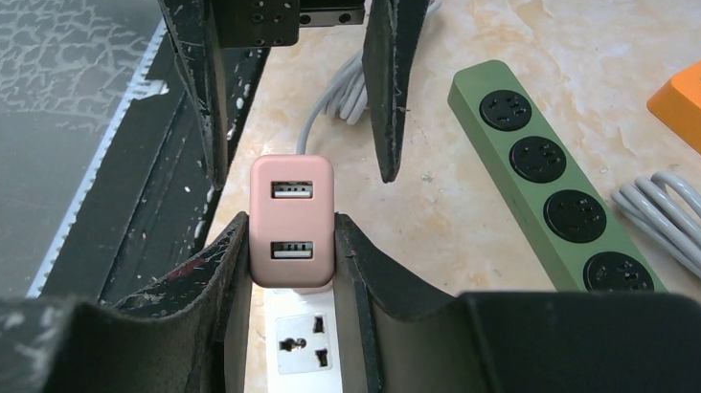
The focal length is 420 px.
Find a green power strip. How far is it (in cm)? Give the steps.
Location: (588, 254)
Endpoints: (513, 214), (579, 168)
Size in pixels = sqrt((579 - 513)^2 + (214 - 168)^2) = 80 px
Actual size: about 5.3 cm
Distance from the camera = focal length * actual size / size in pixels = 420 * 5.3 / 80 = 27.8 cm
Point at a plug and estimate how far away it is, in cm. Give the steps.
Location: (292, 178)
Endpoints: (291, 155), (291, 287)
Size in pixels = 287 - 155 = 132 px
Actual size: about 3.9 cm
Distance from the camera = focal length * actual size / size in pixels = 420 * 3.9 / 132 = 12.4 cm
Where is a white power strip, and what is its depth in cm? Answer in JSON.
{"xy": [301, 316], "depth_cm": 26.6}
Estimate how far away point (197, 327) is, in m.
0.06
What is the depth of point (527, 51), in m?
0.36
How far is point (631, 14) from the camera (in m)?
0.36
